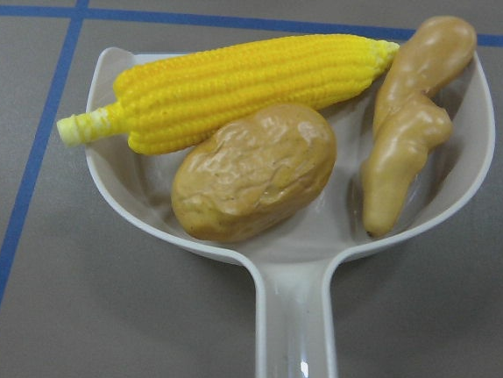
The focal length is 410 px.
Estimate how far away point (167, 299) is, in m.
0.237
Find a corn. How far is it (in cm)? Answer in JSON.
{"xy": [174, 100], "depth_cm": 20.4}
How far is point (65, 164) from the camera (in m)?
0.266
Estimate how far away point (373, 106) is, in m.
0.256
